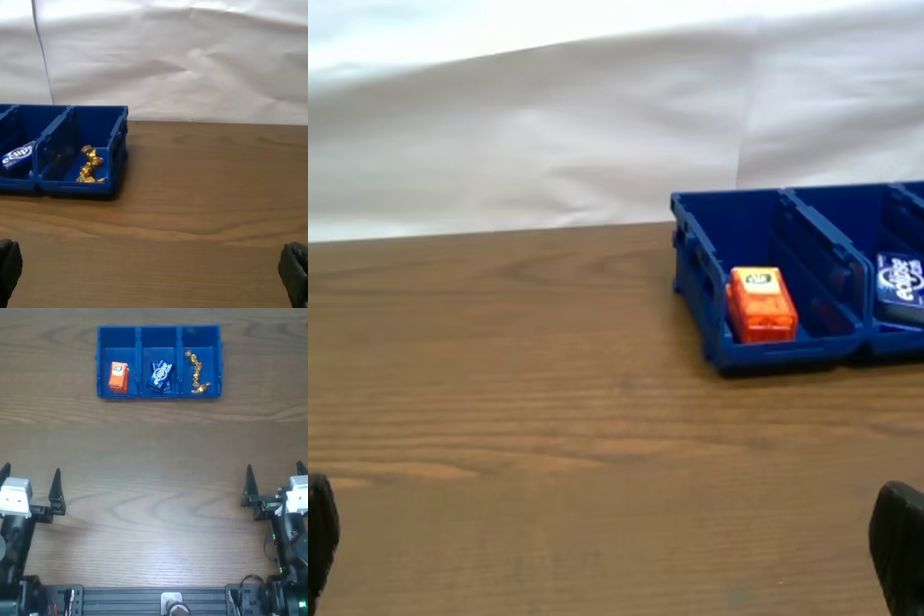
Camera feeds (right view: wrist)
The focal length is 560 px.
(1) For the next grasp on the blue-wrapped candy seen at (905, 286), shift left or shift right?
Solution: right
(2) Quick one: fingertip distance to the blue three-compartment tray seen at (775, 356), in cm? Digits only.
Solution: 30.2
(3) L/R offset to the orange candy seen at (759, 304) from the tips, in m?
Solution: right: 0.098
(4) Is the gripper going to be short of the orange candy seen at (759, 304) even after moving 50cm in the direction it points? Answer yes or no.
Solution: no
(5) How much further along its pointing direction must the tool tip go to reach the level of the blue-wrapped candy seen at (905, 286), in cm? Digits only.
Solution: 30.2
